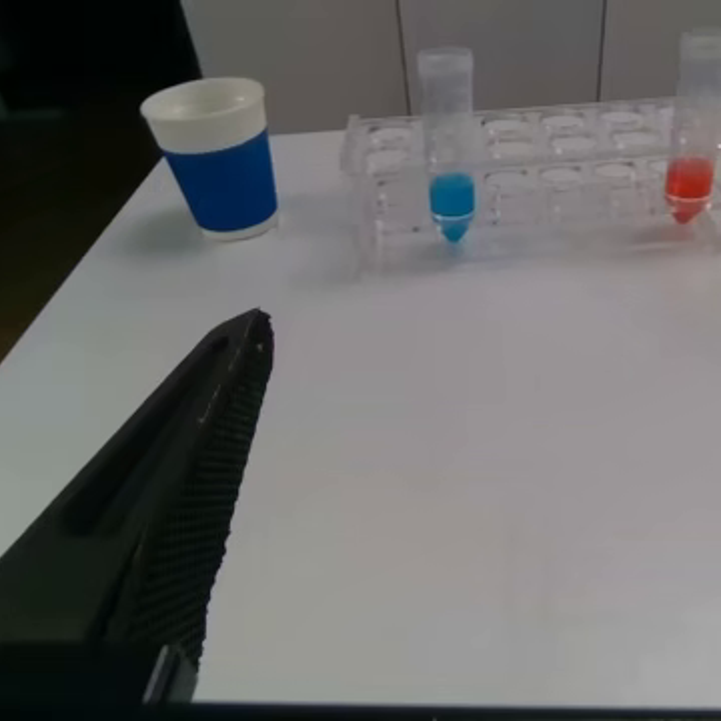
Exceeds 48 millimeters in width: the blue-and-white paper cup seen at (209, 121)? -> yes
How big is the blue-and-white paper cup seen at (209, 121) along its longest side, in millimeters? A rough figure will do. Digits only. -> 106
